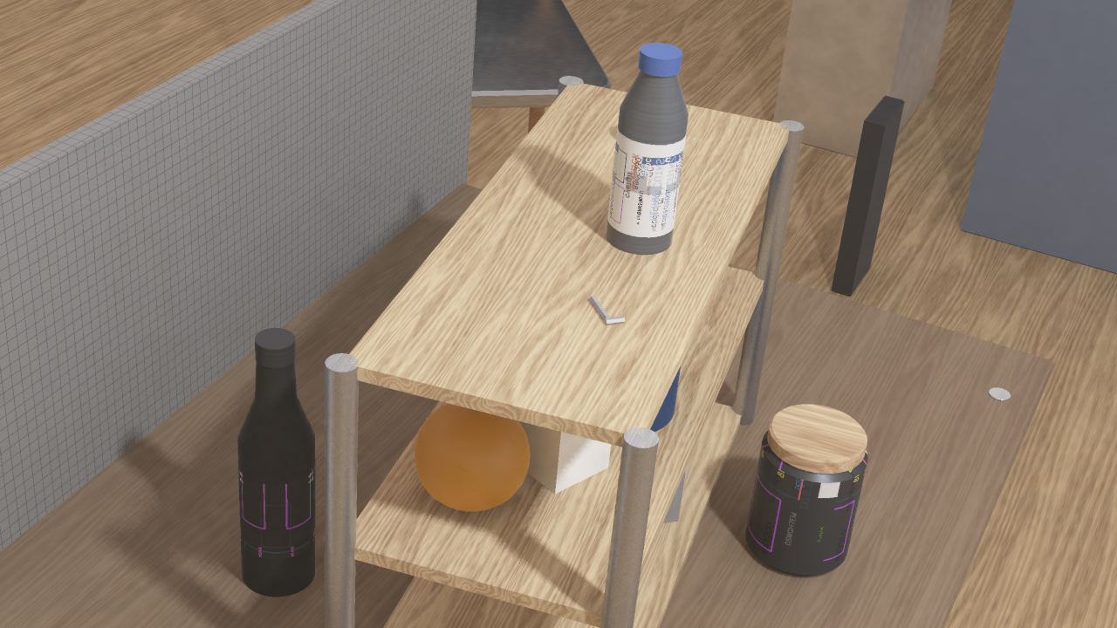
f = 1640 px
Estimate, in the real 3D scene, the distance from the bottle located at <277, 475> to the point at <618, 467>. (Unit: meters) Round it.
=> 0.3
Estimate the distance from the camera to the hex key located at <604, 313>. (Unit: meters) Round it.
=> 1.1
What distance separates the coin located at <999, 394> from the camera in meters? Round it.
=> 1.7
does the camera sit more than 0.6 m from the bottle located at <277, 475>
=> Yes.
